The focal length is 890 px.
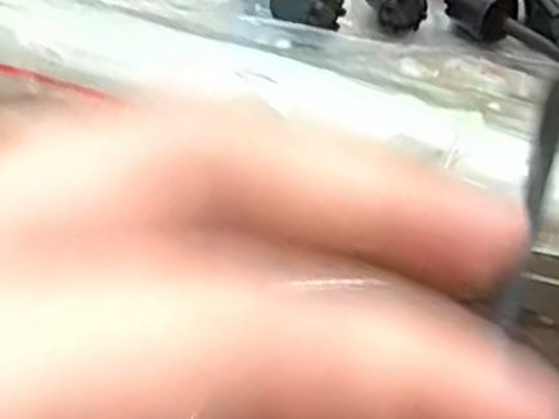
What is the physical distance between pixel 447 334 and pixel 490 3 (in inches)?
6.04

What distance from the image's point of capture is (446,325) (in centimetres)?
10.1

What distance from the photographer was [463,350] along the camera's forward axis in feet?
0.329

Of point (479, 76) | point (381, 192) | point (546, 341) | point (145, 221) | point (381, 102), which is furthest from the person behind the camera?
point (546, 341)

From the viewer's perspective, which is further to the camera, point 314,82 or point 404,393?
point 314,82

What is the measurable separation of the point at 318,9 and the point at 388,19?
0.020 metres

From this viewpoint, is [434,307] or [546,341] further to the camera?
[546,341]

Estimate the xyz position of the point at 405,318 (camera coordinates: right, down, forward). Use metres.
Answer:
(0.014, 0.012, 0.098)

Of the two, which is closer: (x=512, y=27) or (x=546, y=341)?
(x=512, y=27)

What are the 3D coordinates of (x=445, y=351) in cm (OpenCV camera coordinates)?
(1.8, 1.6, 9.9)

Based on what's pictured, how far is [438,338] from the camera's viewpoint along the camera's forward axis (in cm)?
9.9

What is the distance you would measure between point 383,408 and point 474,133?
11.7 centimetres

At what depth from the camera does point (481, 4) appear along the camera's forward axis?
0.764 ft

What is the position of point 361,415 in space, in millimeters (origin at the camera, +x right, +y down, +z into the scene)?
(8, 21, 92)

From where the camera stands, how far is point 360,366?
0.299 feet

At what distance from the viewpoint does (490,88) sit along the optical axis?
0.752 feet

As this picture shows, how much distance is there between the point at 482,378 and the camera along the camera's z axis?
3.95 inches

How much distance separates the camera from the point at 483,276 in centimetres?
12.1

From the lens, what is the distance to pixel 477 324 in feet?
0.340

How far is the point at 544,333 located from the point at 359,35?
114 millimetres

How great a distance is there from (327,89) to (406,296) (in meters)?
0.115

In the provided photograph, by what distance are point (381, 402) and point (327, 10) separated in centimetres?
15.8

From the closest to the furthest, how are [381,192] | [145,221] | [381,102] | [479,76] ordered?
[145,221] → [381,192] → [381,102] → [479,76]
